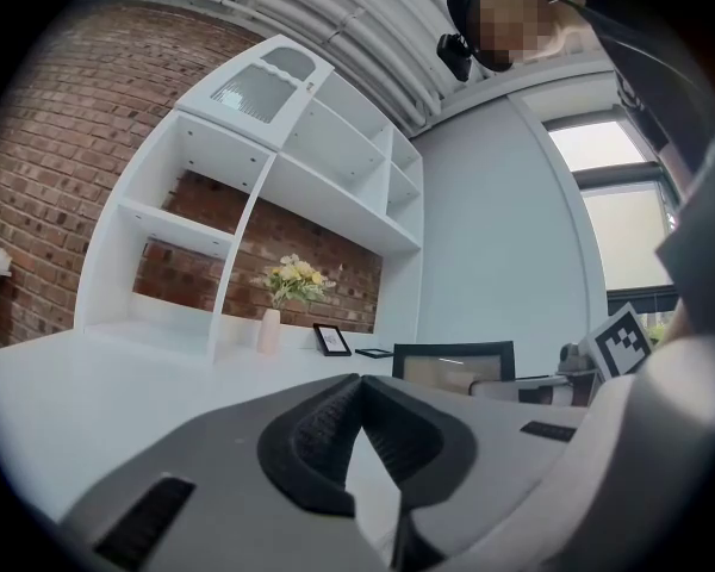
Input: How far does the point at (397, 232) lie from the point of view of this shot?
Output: Approximately 689 millimeters.
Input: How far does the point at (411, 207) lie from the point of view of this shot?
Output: Approximately 865 millimeters.
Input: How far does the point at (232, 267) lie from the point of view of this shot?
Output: Approximately 549 millimeters.
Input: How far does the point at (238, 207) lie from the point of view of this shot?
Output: Approximately 557 millimeters.
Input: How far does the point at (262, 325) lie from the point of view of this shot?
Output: Approximately 457 millimeters.
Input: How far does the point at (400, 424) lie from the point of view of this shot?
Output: Approximately 70 millimeters.
